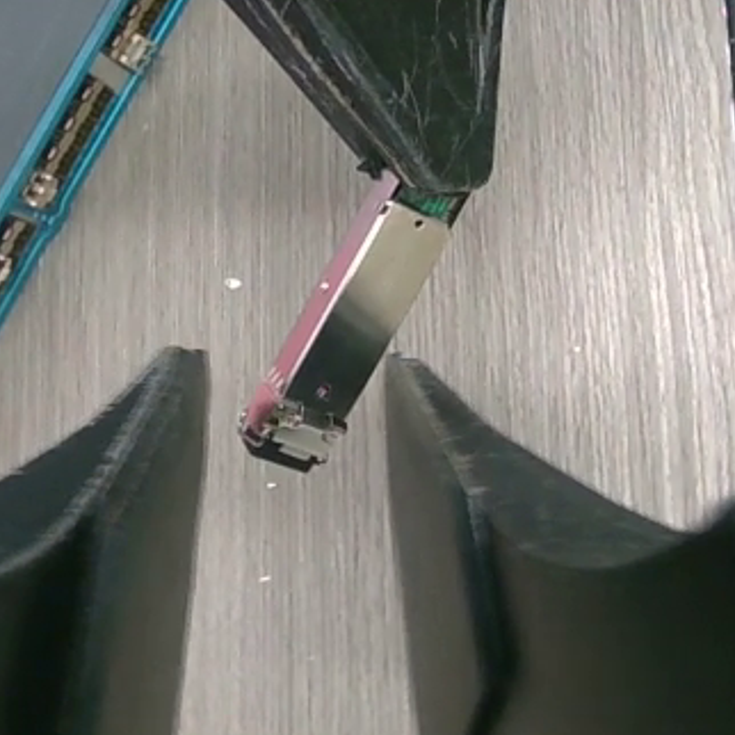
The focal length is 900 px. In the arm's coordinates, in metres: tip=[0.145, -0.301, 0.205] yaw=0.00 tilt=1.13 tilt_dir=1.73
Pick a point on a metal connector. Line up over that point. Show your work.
Metal connector: pixel (293, 423)
Spot straight below the gripper: (292, 372)
Error right in the picture ≈ 0.001 m
Error up in the picture ≈ -0.008 m
Picture right, in the arm's axes = (cos(yaw), sin(yaw)) = (cos(0.00), sin(0.00)) = (1.000, 0.000)
Picture up, in the arm's axes = (-sin(yaw), cos(yaw)) = (0.000, 1.000)
Move = error right * picture right + error up * picture up = 0.001 * (1.000, 0.000) + (-0.008) * (0.000, 1.000) = (0.001, -0.008) m
Target = tip + move = (0.145, -0.301) + (0.001, -0.008) = (0.146, -0.309) m
Distance to move = sqrt(0.001^2 + (-0.008)^2) = 0.008 m
Lined up before the move (within 0.02 m)? 0.008 < 0.02, so yes
